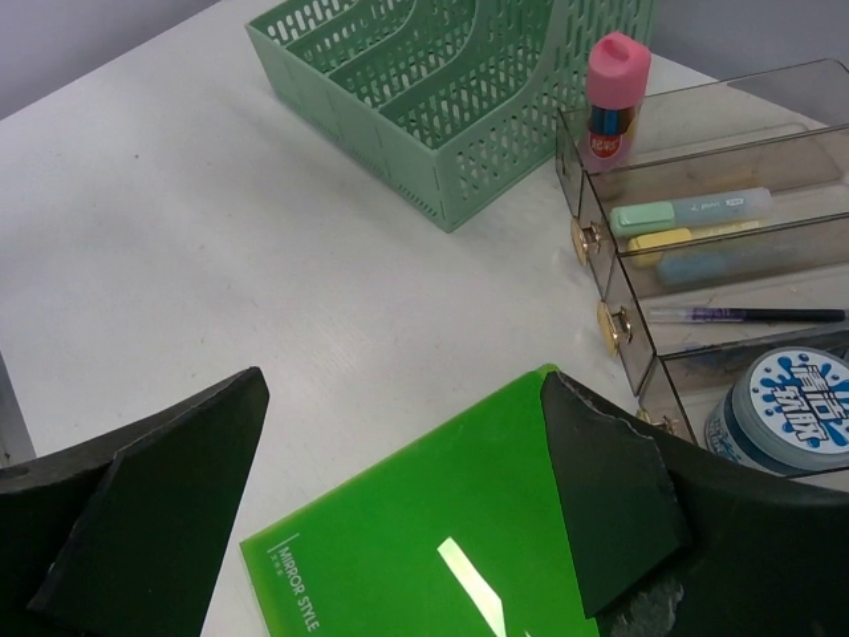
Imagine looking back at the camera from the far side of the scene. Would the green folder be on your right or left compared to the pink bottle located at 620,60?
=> right
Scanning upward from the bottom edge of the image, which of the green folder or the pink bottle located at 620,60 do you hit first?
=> the green folder
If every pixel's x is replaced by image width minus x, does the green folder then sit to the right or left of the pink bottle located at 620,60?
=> right
